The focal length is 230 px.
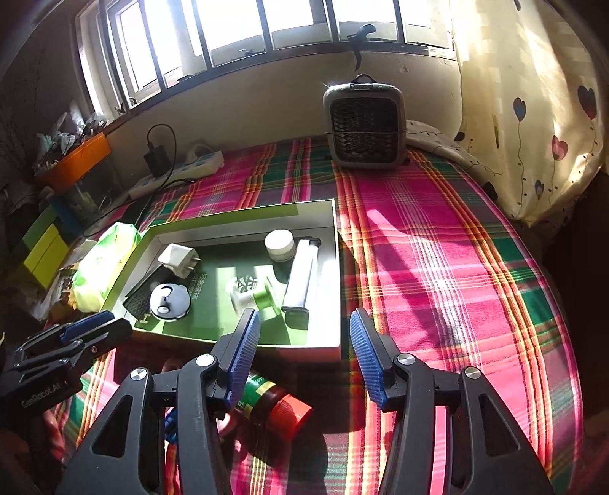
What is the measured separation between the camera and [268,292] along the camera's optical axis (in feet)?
0.558

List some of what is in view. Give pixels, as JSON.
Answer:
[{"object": "wide barred window", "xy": [266, 27]}]

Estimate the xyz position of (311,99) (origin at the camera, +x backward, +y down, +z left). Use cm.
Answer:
(-42.1, -33.1, -1.8)

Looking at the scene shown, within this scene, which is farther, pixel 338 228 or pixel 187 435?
pixel 338 228

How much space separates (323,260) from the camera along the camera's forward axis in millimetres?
218

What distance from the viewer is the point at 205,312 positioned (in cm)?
19.9

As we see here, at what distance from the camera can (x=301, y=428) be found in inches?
4.83

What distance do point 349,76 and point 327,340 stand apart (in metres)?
0.486

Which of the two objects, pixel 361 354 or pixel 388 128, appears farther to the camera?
pixel 388 128

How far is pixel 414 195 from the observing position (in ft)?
0.903

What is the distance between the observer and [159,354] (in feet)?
0.570

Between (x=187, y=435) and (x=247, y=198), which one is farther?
(x=247, y=198)

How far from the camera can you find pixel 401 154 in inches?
11.77

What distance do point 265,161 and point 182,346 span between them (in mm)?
367

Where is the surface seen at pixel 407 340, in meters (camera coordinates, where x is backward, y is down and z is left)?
(-0.152, 0.063, -0.076)

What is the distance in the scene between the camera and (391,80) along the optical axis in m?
0.361

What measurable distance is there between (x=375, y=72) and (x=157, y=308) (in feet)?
1.765

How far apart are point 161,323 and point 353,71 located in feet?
1.752
